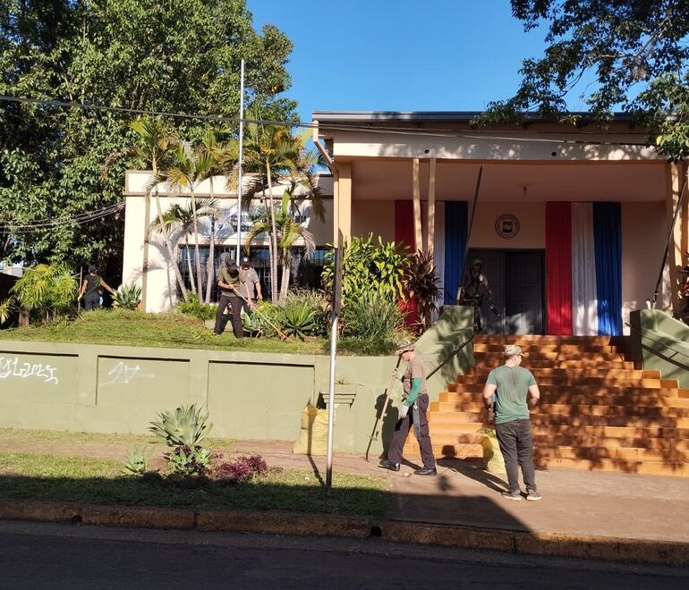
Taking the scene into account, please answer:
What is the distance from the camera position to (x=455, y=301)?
16.1 metres

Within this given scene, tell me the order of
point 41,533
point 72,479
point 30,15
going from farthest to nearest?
point 30,15, point 72,479, point 41,533

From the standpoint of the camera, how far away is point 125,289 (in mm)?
17266

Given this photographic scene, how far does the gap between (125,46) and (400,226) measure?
35.1 ft

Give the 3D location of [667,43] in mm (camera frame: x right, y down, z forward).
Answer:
(5372, -4195, 11156)

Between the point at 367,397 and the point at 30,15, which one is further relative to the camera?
the point at 30,15

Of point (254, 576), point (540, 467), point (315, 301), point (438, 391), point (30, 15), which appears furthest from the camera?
point (30, 15)

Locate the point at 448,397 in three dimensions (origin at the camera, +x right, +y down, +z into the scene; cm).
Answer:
(161, 158, 1032)

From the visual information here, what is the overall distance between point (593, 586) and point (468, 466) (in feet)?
12.6

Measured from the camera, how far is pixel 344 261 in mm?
12359

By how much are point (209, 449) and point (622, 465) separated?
17.9 feet

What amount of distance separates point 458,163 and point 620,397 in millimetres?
5514

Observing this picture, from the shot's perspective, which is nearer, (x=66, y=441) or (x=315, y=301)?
(x=66, y=441)

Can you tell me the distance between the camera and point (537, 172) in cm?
1386

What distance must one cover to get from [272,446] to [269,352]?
156 centimetres

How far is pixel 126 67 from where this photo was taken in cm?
2052

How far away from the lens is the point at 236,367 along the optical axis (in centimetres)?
1034

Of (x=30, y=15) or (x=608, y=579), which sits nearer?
(x=608, y=579)

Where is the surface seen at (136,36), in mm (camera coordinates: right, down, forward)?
(-6366, -7927, 20500)

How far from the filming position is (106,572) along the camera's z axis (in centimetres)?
476

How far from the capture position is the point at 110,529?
592 cm

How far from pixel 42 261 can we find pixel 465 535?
19.4 m

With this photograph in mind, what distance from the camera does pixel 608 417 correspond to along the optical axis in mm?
9695
